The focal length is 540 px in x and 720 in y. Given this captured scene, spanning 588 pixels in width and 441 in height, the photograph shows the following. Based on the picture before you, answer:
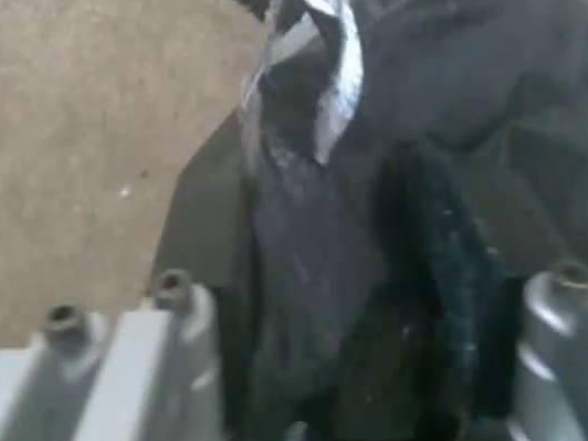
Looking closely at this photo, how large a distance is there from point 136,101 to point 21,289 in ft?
0.55

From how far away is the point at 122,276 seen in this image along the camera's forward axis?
44.7 cm

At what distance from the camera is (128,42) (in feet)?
1.77

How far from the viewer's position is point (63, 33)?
0.53 meters

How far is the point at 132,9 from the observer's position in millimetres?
557

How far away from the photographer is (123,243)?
45.9 centimetres

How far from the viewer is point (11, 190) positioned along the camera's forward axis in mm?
451

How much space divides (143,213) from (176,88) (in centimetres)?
11.3

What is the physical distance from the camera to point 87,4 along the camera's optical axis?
54.6 cm

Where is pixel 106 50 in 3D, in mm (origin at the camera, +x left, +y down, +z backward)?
(187, -128, -530)

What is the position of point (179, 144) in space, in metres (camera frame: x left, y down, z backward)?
(0.108, -0.055, -0.509)

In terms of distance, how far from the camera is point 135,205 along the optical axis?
474 millimetres
